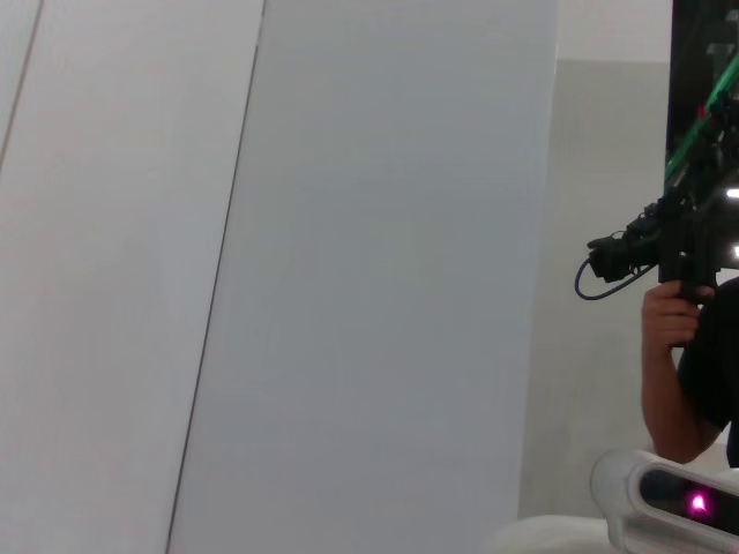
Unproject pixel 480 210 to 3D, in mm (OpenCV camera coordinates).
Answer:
(136, -80, 805)

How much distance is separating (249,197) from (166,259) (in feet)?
0.552

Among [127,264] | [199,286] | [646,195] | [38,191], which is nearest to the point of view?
[38,191]

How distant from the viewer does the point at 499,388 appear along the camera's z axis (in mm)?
749

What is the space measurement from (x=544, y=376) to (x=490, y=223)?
2.548ft

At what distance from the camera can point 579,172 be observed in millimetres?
1607

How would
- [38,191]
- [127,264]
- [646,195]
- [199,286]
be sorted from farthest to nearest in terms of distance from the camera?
1. [646,195]
2. [199,286]
3. [127,264]
4. [38,191]

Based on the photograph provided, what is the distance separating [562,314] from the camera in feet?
4.987

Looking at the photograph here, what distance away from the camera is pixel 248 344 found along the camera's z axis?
0.787 meters

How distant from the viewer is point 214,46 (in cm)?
78.2

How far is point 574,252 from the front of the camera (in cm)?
155.7

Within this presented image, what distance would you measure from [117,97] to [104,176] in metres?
0.070

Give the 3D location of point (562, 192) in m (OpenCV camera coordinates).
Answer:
(0.455, -0.200, 1.598)

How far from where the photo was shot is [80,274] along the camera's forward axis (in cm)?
56.4

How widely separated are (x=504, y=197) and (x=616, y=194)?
88.3cm

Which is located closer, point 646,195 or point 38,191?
point 38,191

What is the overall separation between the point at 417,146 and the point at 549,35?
216mm

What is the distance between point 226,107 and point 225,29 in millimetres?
87

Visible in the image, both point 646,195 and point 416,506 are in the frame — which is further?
point 646,195

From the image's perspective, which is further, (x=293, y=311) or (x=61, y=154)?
(x=293, y=311)

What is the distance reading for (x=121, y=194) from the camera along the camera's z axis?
61.5 cm

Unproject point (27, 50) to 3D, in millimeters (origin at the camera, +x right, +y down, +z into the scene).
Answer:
(-232, -160, 493)

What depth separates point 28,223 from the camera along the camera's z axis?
1.641ft
